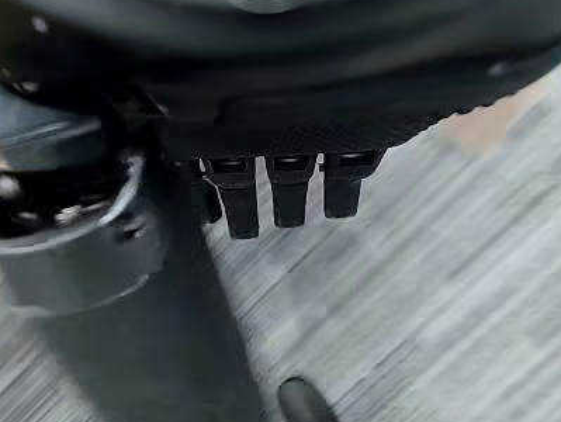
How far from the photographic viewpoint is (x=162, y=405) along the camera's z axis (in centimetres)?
6.9

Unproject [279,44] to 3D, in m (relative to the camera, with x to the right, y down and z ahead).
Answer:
(0.000, -0.019, 0.050)

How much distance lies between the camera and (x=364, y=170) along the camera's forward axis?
11.3 cm

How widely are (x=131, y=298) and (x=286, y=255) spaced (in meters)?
0.51

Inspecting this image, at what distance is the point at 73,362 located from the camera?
0.06 m

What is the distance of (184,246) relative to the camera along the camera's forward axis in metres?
0.06

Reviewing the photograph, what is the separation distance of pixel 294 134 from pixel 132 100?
0.088ft

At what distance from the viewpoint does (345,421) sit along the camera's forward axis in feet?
1.67

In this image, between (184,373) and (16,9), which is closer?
(16,9)

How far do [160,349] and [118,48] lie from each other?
0.143ft

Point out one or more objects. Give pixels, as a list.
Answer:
- floor [518,335]

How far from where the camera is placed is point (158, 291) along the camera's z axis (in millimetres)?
61

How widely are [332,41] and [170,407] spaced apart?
6.2cm

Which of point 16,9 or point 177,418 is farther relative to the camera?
point 177,418

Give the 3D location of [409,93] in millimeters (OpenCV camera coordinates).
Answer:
(17, -16, 62)

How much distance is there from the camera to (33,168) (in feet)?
0.19

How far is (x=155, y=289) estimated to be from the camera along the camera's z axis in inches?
2.39
